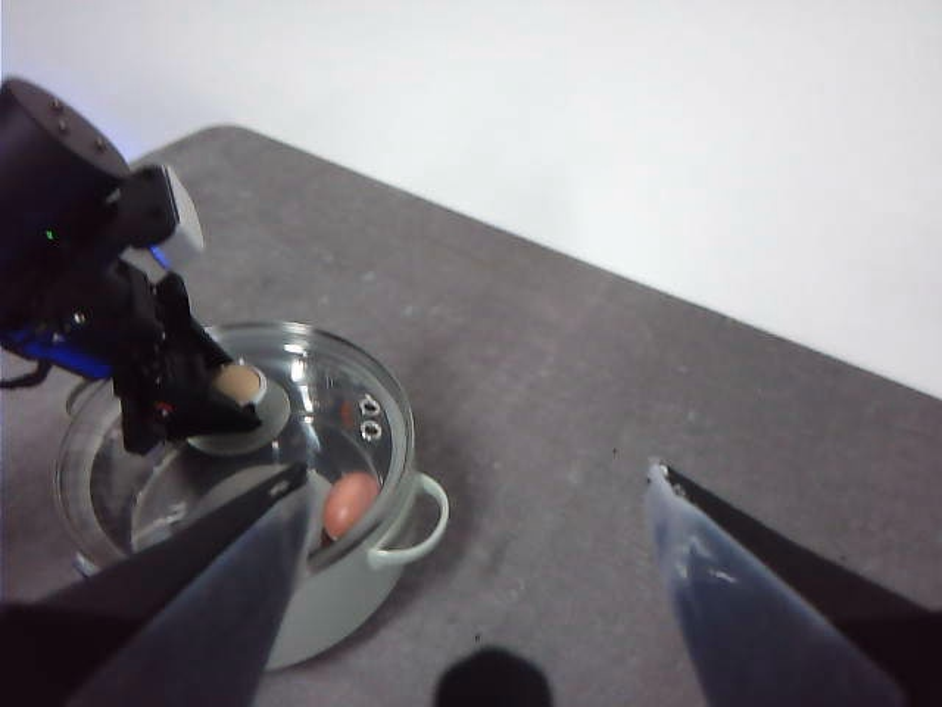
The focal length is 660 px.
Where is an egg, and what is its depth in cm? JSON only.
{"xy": [351, 497], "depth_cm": 51.9}
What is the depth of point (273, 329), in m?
0.542
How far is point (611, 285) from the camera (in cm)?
88.2
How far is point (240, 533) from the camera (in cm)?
9.5
